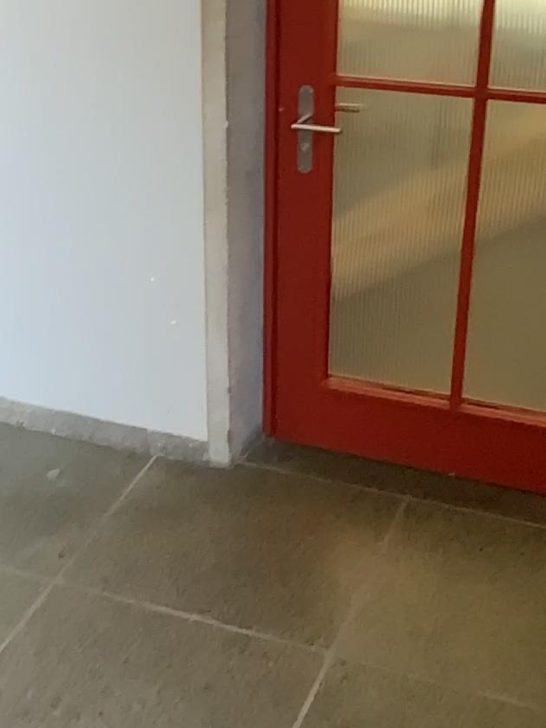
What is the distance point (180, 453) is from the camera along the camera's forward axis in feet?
12.8

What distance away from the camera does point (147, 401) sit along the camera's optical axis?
391 centimetres

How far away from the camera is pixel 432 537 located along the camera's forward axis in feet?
11.8

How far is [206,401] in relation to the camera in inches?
151

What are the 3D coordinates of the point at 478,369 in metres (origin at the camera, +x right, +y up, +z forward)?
(0.55, -0.01, 3.73)

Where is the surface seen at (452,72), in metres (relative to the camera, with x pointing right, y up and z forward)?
(0.44, 0.71, 3.36)

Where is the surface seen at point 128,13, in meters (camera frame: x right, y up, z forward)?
(-0.36, 0.88, 3.40)

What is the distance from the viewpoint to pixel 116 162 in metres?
3.61

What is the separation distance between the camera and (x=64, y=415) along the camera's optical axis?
13.2 feet

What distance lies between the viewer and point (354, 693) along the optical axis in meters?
3.09

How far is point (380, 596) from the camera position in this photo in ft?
11.1

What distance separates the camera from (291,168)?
11.9 feet
